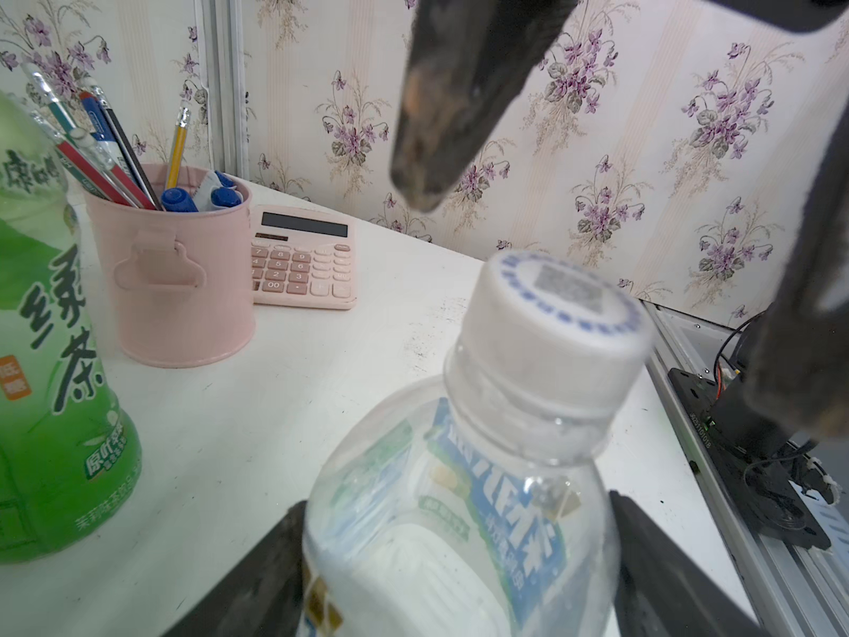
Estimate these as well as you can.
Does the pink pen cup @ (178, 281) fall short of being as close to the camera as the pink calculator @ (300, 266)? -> no
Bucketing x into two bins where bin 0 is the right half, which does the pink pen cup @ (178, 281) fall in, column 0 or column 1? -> column 1
